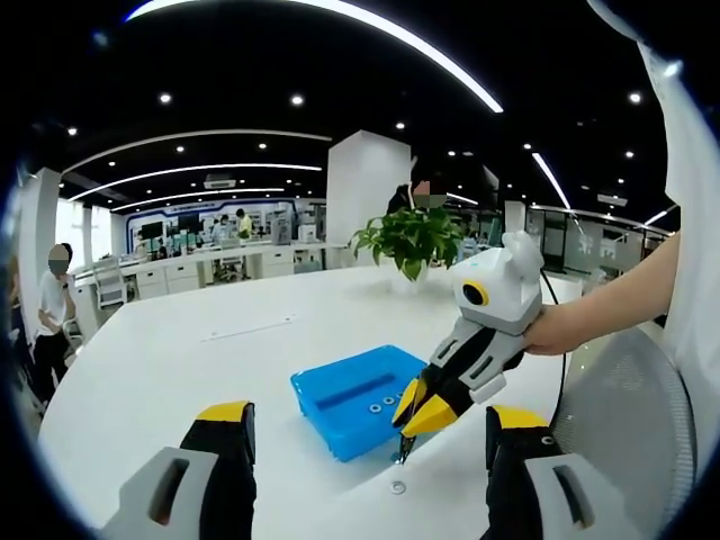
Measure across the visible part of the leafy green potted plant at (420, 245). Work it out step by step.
Physical span ≈ 35.0 cm
Edge pixels: (354, 245), (457, 245)
Span in the image = 457 - 354 = 103 px
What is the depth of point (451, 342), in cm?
22.3
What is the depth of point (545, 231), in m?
4.458
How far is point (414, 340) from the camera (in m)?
0.493
